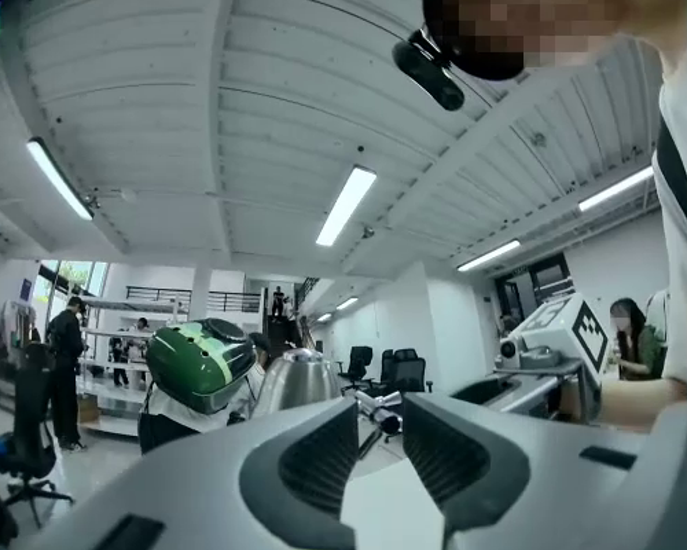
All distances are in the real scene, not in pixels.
Prompt: Length of the straight line joining the point at column 379, row 480 and the point at column 194, row 315? No need to be exact.
Response: roughly 3.3 metres

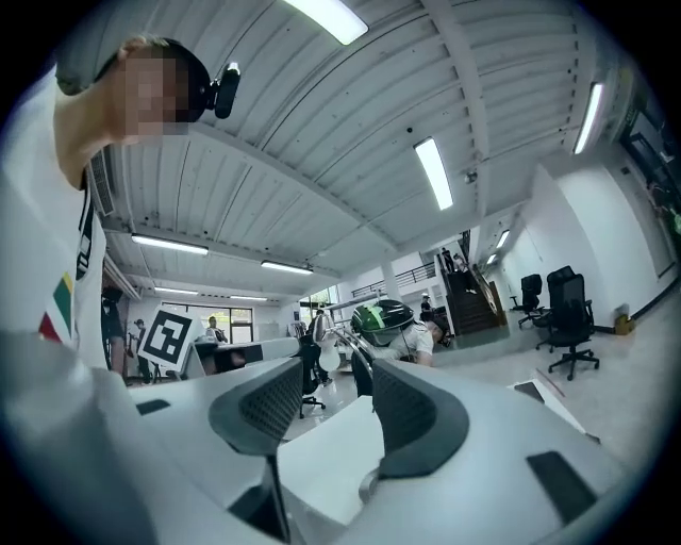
Prompt: Length of the straight line joining the point at column 302, row 204 and the point at column 318, row 187? No need to be exact.
Response: roughly 0.4 metres

